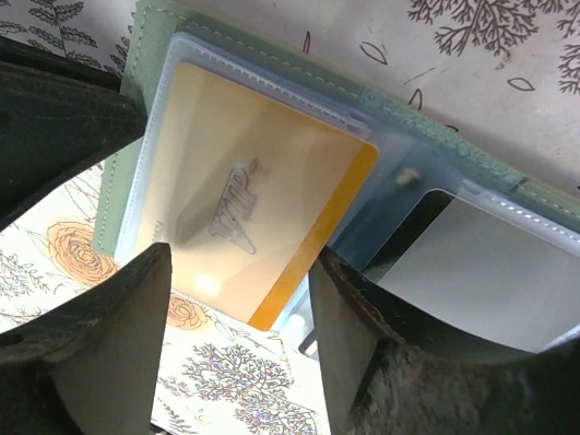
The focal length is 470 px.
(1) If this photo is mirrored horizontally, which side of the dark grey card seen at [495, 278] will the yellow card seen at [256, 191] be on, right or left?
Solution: right
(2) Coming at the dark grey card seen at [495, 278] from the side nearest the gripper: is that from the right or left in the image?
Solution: left
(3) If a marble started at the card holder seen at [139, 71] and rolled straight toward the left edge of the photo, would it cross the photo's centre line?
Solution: no
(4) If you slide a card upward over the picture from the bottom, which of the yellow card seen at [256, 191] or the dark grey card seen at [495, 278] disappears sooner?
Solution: the dark grey card
